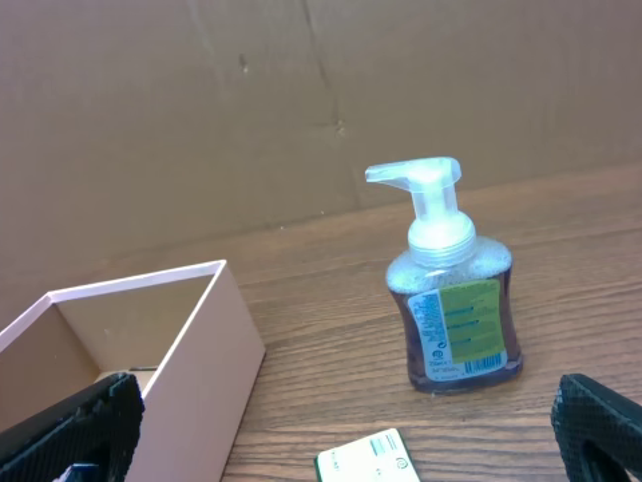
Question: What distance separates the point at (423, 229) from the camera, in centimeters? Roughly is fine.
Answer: 27

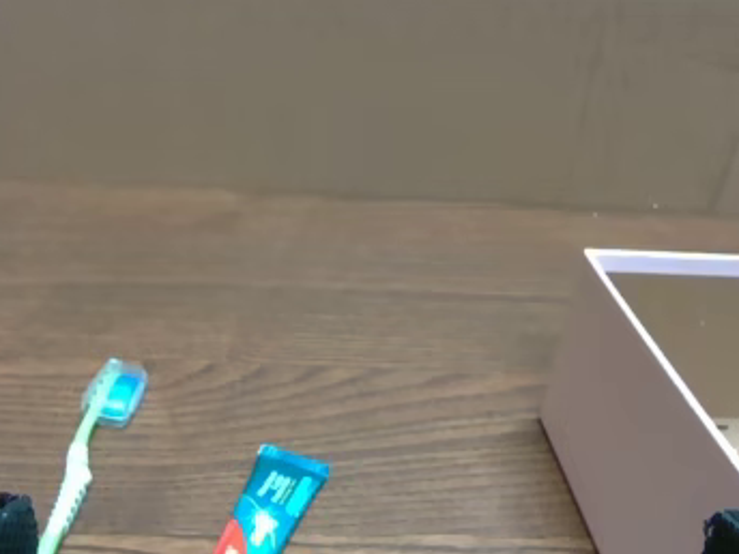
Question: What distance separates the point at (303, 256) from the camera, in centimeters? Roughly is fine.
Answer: 52

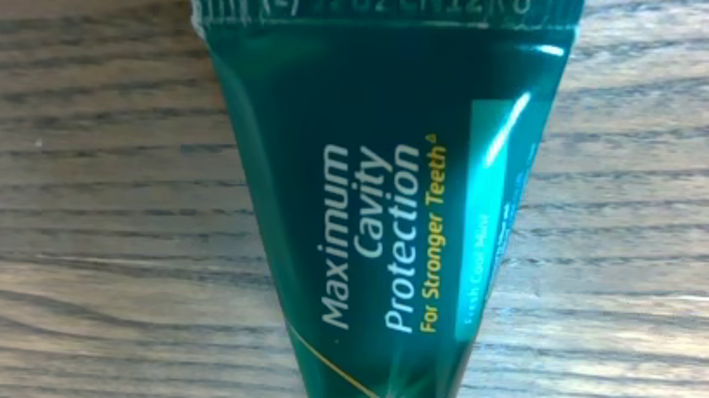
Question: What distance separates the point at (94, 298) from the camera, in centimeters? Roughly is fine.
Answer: 10

